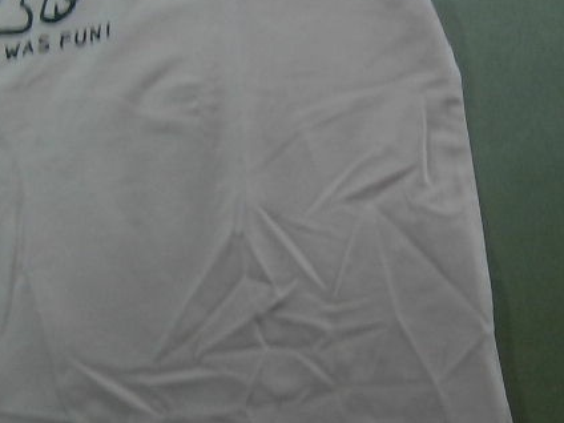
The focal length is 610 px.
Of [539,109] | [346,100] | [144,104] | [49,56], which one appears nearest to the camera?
[539,109]

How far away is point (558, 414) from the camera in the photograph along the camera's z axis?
0.251 meters

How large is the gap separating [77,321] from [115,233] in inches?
1.84

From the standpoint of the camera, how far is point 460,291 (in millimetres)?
268

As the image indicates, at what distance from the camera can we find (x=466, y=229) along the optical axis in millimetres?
274

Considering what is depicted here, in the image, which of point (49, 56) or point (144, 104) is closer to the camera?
point (144, 104)

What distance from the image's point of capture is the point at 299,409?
0.898 ft

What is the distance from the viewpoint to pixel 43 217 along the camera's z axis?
0.325 m

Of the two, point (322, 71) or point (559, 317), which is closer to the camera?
point (559, 317)

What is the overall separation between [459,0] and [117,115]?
0.609 feet

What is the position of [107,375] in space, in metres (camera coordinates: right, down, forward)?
(-0.084, 0.079, 0.297)

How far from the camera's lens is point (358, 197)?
0.949ft

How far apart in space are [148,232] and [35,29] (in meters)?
0.146

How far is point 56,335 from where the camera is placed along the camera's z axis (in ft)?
1.010

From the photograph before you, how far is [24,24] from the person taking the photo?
0.359m

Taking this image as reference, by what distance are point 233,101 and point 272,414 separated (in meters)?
0.153

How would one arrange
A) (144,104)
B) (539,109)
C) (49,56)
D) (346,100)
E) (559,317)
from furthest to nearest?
(49,56), (144,104), (346,100), (539,109), (559,317)

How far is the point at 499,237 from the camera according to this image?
0.895 feet

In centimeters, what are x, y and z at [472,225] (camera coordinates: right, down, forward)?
(8.5, 0.6, 27.4)

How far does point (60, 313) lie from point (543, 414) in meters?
0.228

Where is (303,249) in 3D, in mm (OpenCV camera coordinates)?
(10, 18, 290)

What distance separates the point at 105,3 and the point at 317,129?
148 millimetres
